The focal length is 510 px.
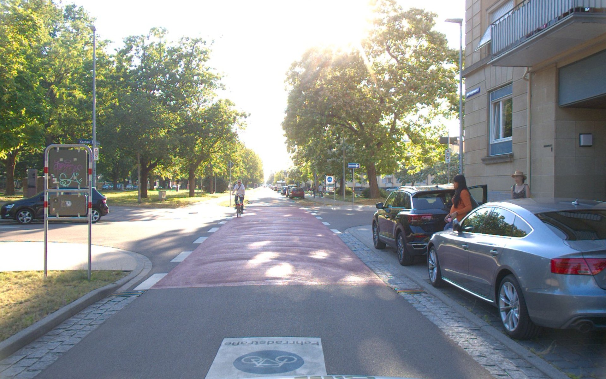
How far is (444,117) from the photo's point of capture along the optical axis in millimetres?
44774

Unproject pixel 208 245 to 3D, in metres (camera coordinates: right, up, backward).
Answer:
(-2.63, -1.49, -13.43)

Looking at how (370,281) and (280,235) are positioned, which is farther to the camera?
(280,235)

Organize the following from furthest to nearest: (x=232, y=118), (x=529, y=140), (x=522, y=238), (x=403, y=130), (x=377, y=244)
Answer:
(x=232, y=118)
(x=403, y=130)
(x=529, y=140)
(x=377, y=244)
(x=522, y=238)

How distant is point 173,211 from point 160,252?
56.5ft

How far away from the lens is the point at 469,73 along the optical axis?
1875 centimetres

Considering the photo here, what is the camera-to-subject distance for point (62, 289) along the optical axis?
311 inches

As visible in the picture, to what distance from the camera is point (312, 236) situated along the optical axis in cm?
1560

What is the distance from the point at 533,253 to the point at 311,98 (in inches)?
1384

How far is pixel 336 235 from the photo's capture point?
1630 cm

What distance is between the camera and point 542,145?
14.1 metres

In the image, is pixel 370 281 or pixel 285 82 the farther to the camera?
pixel 285 82

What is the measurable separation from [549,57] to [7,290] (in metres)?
13.0

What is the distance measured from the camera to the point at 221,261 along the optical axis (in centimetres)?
1087

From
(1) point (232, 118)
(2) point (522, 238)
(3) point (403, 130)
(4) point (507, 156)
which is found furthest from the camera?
(1) point (232, 118)

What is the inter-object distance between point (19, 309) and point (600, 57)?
12.4m

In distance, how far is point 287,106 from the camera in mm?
41109

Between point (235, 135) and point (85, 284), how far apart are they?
42459 mm

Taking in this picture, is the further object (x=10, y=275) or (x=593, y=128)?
(x=593, y=128)

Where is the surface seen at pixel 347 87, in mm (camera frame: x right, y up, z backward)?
(3225, 7707, -41471)

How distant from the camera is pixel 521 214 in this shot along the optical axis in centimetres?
582

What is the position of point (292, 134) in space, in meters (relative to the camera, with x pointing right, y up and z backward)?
(-1.22, 3.97, -40.45)

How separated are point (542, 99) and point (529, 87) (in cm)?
77
